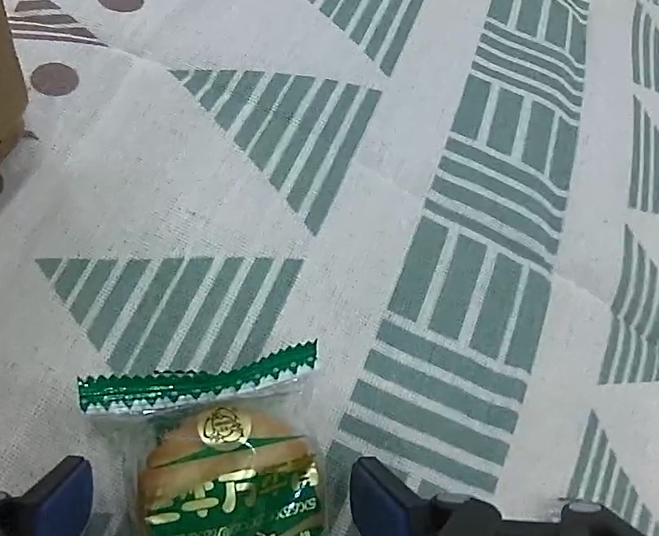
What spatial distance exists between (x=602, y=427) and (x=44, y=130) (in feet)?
0.699

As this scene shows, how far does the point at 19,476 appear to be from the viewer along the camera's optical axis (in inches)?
5.42

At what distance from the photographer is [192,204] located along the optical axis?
0.597ft

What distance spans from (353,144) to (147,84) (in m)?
0.074

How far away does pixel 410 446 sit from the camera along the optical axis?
0.563 ft

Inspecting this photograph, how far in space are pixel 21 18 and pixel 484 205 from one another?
0.604 feet

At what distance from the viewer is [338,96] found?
215 mm

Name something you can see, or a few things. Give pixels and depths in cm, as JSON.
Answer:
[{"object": "patterned tablecloth", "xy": [391, 147], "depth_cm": 21.2}]

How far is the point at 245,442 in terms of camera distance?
0.430 ft

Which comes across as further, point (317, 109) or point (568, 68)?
point (568, 68)

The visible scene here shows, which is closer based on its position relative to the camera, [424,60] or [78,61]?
[78,61]

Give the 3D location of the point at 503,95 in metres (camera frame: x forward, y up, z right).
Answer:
(0.239, 0.071, 0.074)

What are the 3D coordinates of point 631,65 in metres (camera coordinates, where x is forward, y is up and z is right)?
(0.276, 0.106, 0.160)

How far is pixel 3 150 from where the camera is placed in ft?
0.551

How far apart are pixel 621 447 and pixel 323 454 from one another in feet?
0.365

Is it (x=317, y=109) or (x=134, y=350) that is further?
(x=317, y=109)

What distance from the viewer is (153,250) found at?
173 mm

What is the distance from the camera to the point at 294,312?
178 mm
